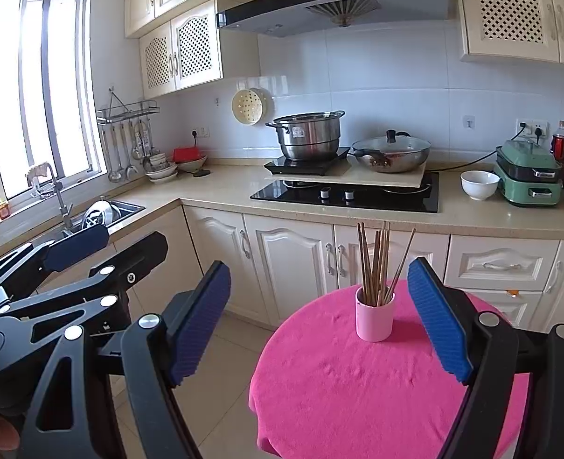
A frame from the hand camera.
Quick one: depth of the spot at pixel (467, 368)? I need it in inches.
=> It's about 2.5 inches away.
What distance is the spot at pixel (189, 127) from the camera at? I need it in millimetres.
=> 1926 millimetres, roughly.
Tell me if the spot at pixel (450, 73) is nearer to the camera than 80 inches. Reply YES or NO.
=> YES.
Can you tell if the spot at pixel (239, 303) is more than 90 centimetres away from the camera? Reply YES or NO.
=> YES.
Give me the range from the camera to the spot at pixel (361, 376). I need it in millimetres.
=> Estimated at 500 millimetres.
